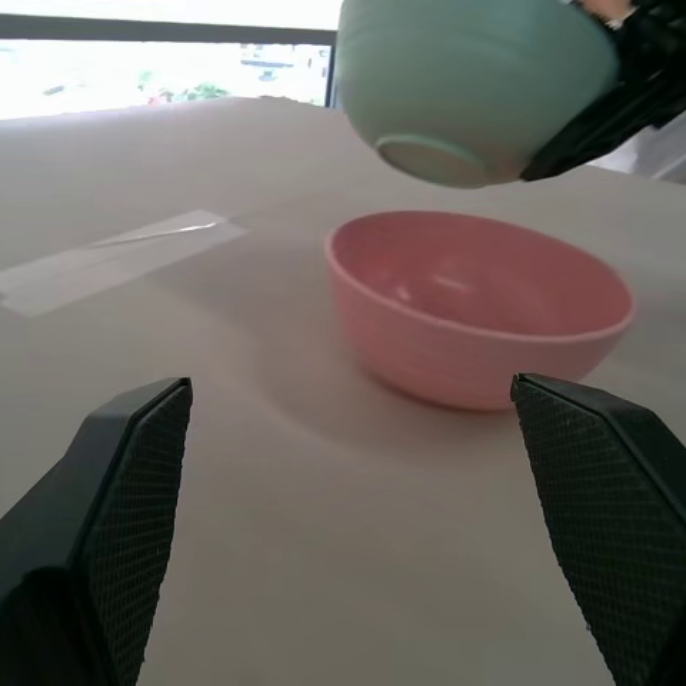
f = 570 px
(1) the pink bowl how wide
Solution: approximately 0.110 metres
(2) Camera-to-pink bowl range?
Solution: approximately 0.305 metres
